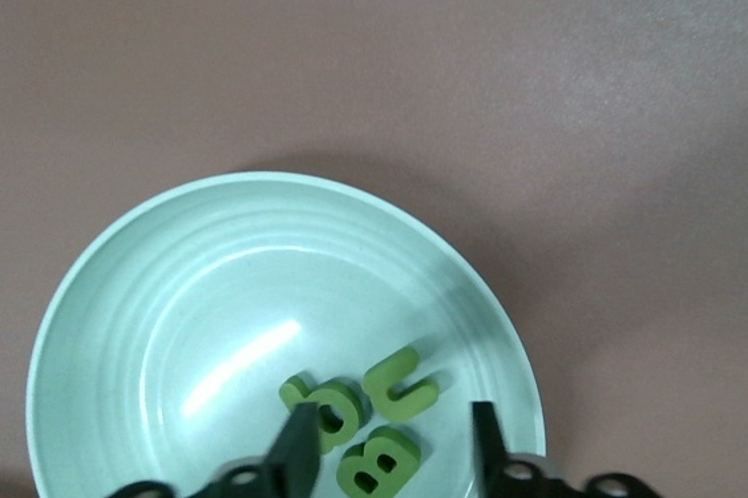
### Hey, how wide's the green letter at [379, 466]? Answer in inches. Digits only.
0.9

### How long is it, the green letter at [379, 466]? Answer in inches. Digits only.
1.3

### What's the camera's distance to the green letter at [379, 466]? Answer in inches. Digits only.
7.9

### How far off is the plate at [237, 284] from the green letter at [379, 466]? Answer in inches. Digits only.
3.6

